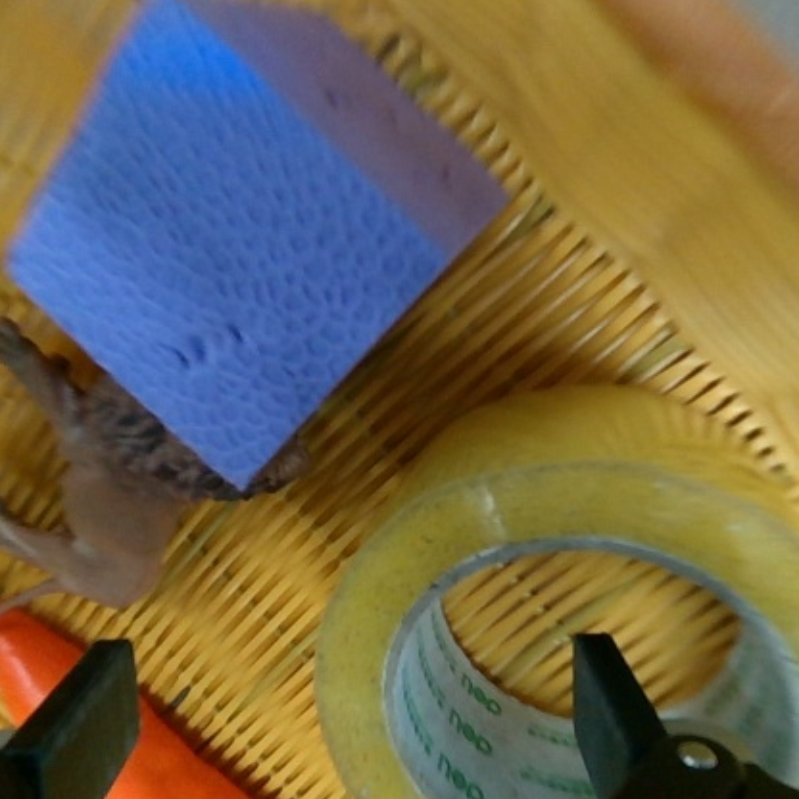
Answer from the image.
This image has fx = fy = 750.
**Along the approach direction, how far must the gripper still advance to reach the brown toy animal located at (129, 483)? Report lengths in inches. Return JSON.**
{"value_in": 0.6}

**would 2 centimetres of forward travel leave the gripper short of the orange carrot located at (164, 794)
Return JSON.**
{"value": true}

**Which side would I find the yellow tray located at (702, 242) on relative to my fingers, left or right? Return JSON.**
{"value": "right"}

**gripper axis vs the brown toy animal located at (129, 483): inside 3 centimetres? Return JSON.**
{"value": false}

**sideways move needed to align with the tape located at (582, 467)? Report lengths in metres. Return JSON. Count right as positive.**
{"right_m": 0.040}

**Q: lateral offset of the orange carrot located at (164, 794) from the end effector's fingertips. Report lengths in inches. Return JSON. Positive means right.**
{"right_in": -2.3}

